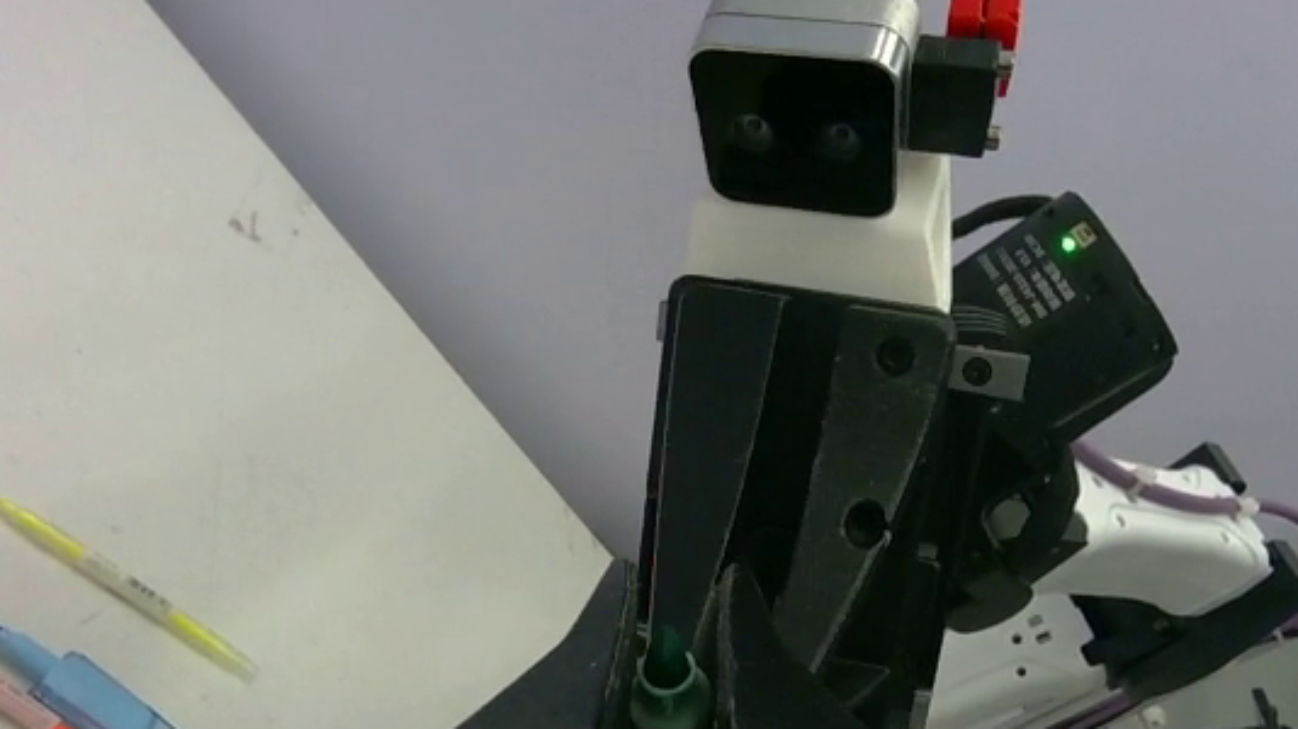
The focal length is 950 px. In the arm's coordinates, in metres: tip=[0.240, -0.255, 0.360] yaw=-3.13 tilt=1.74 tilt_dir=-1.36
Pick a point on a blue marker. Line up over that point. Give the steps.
Blue marker: at (69, 684)
Spot straight below the gripper: below the picture
Offset right in the picture ≈ -0.027 m
Offset up in the picture ≈ 0.179 m
Picture right, in the arm's axes = (cos(yaw), sin(yaw)) = (cos(-3.13), sin(-3.13)) = (-1.000, -0.012)
Picture up, in the arm's axes = (-sin(yaw), cos(yaw)) = (0.012, -1.000)
Move = offset right * picture right + offset up * picture up = -0.027 * (-1.000, -0.012) + 0.179 * (0.012, -1.000) = (0.029, -0.179) m
New position = tip + move = (0.240, -0.255) + (0.029, -0.179) = (0.269, -0.434) m
Distance to move = sqrt(0.029^2 + (-0.179)^2) = 0.181 m
Lined up to begin with (within 0.02 m)? 0.181 >= 0.02, so no
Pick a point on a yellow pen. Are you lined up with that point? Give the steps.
Yellow pen: at (108, 574)
Spot straight below the gripper: below the picture
Offset right in the picture ≈ -0.043 m
Offset up in the picture ≈ 0.240 m
Picture right, in the arm's axes = (cos(yaw), sin(yaw)) = (cos(-3.13), sin(-3.13)) = (-1.000, -0.012)
Picture up, in the arm's axes = (-sin(yaw), cos(yaw)) = (0.012, -1.000)
Move = offset right * picture right + offset up * picture up = -0.043 * (-1.000, -0.012) + 0.240 * (0.012, -1.000) = (0.046, -0.239) m
New position = tip + move = (0.240, -0.255) + (0.046, -0.239) = (0.286, -0.494) m
Distance to move = sqrt(0.046^2 + (-0.239)^2) = 0.243 m
Lined up (within 0.02 m)? 0.243 >= 0.02, so no
